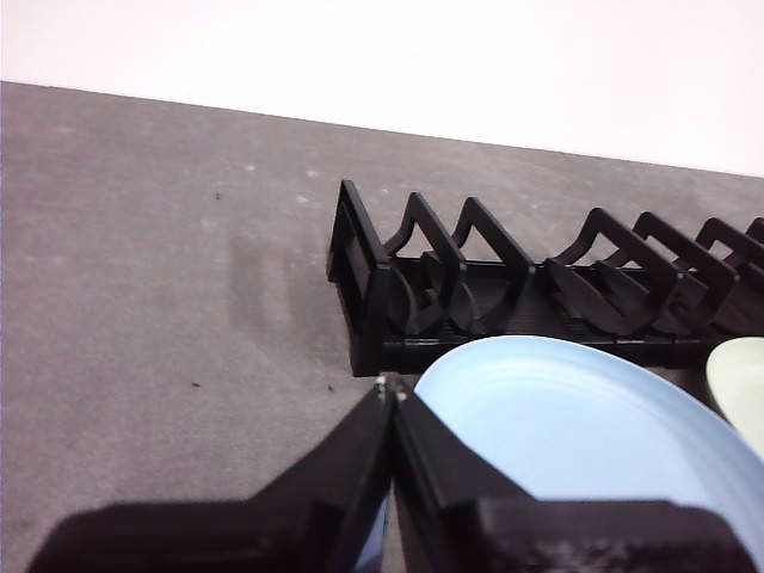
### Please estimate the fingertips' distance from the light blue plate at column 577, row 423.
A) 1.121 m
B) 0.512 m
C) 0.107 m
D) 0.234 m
D)

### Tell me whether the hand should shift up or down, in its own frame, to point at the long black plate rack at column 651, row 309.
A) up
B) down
B)

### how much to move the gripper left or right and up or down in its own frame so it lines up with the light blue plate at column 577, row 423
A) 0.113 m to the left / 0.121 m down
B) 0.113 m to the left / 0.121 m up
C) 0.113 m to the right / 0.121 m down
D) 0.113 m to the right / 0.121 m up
C)

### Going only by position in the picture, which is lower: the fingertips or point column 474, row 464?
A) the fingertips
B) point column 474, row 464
B)

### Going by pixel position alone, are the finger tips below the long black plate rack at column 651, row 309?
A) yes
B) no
A)

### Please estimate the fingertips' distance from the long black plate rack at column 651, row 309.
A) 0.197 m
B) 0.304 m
B)

